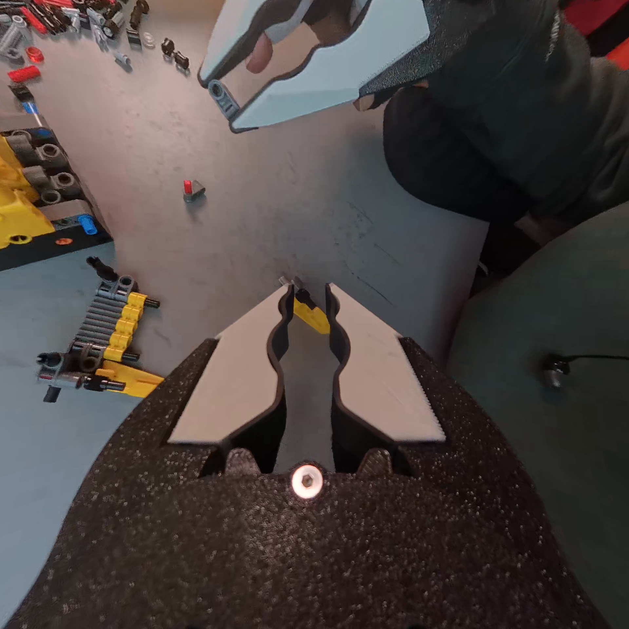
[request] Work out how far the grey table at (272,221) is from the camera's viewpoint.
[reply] 200 millimetres.
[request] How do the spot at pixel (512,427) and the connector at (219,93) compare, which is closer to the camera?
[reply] The connector at (219,93).
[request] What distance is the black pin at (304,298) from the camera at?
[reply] 185 millimetres.
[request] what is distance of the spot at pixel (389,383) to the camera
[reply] 79 millimetres.
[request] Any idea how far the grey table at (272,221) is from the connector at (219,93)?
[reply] 84 millimetres.
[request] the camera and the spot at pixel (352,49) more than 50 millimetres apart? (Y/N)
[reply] Y.
